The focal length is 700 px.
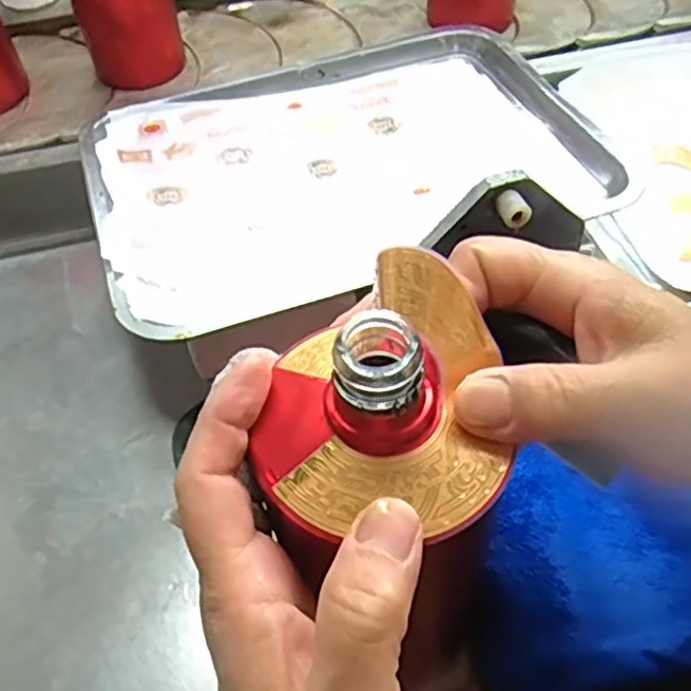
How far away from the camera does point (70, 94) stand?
623mm

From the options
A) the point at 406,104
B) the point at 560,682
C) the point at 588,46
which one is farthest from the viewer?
the point at 588,46

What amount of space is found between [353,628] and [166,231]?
0.350 m

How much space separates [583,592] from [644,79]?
0.446 meters

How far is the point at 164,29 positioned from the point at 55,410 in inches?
13.87

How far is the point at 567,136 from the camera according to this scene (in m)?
0.497

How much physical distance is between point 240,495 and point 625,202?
0.344 m

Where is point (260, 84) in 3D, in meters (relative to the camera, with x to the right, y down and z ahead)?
(-0.070, -0.215, 0.573)

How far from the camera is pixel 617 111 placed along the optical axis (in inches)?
22.19

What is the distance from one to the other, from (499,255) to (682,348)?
0.061 m

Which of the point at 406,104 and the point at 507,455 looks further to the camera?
the point at 406,104

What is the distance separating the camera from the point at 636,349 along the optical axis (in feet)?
0.683

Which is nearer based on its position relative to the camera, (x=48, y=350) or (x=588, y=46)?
(x=48, y=350)

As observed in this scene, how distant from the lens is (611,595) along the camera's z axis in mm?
311

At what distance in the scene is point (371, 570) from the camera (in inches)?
6.95

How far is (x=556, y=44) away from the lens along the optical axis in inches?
25.31

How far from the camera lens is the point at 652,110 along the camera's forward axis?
0.559 m

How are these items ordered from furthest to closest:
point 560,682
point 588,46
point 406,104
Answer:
point 588,46 → point 406,104 → point 560,682

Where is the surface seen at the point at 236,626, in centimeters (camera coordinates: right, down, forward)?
(-2.9, 7.6, 18.8)

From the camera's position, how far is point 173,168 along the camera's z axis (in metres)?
0.510

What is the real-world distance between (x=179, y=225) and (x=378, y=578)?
0.348 metres

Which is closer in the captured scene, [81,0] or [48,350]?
[48,350]

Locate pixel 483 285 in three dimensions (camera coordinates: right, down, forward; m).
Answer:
(0.045, -0.019, 0.225)
